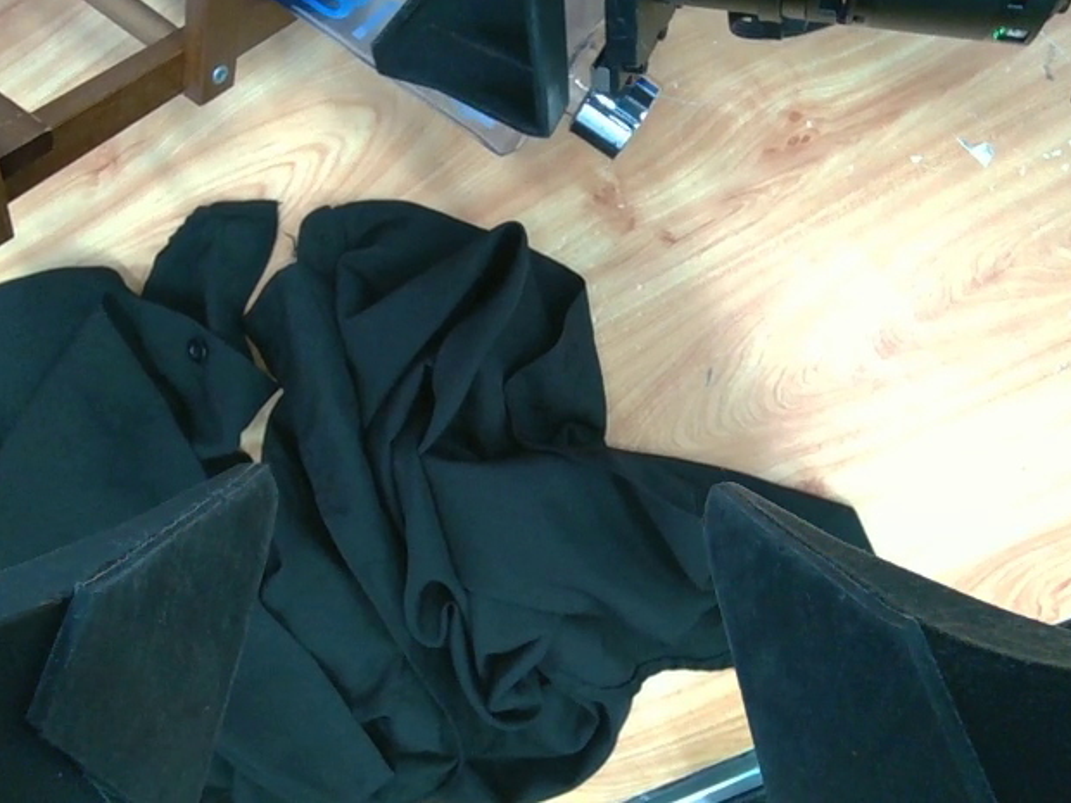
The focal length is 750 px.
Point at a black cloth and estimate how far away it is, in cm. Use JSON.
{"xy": [489, 577], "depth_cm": 31.9}
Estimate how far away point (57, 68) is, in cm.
36.8
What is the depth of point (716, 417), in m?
0.365
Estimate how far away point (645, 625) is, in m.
0.312
